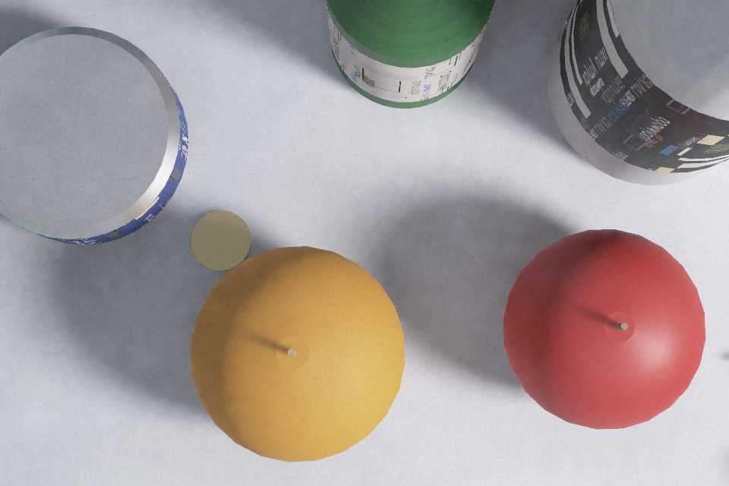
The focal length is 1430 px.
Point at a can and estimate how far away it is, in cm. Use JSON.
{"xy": [86, 136], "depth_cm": 56.0}
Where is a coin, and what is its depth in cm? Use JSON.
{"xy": [220, 240], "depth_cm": 59.0}
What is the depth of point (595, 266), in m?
0.525
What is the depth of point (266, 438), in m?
0.523
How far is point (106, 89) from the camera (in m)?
0.562
